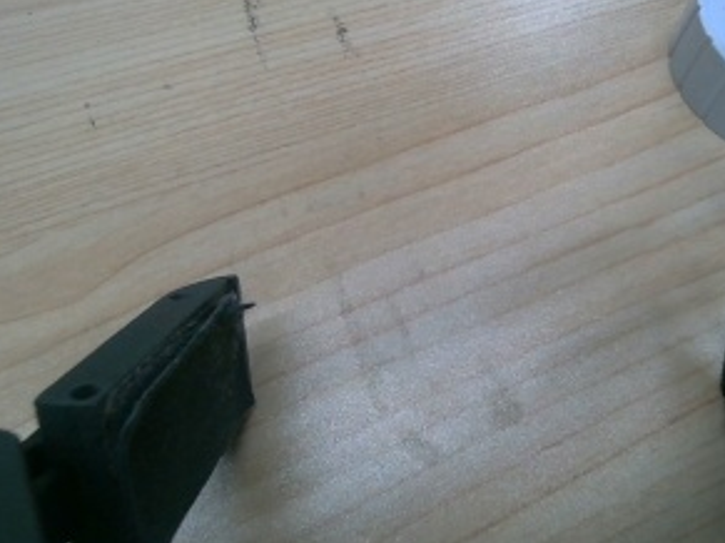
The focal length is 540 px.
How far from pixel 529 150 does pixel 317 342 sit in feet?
0.203

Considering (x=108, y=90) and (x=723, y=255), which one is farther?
(x=108, y=90)

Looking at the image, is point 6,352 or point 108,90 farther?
point 108,90

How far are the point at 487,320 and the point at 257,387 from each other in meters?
0.044

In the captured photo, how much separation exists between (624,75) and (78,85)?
0.431 feet

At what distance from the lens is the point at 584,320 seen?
99 mm

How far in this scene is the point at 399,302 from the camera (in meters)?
0.105

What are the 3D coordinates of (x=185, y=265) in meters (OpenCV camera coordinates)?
(-0.035, -0.001, 0.114)

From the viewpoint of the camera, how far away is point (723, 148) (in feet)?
0.365

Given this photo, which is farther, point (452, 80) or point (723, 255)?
point (452, 80)

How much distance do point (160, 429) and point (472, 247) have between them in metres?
0.067

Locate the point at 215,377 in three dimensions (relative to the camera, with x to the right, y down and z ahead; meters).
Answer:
(-0.020, 0.015, 0.078)

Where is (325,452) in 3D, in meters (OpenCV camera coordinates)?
(-0.006, 0.031, 0.095)

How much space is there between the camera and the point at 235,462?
0.316 feet

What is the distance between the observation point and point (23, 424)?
0.341 ft

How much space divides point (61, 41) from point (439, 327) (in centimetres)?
12.2

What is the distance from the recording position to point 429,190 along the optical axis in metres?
0.115

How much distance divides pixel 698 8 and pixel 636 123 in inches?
1.09

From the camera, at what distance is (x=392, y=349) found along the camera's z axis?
101 millimetres

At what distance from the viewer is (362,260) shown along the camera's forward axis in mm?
110

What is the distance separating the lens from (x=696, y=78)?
11.3 cm
